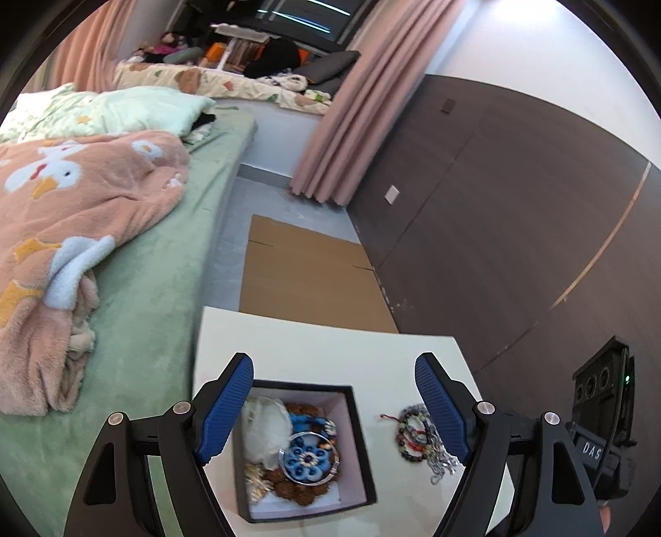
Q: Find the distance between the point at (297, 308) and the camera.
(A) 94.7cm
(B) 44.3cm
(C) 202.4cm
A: A
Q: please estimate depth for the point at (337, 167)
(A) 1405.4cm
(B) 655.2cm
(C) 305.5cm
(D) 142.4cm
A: D
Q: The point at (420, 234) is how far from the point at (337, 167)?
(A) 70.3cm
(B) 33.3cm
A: A
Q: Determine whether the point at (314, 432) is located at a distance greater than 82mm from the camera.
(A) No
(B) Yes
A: B
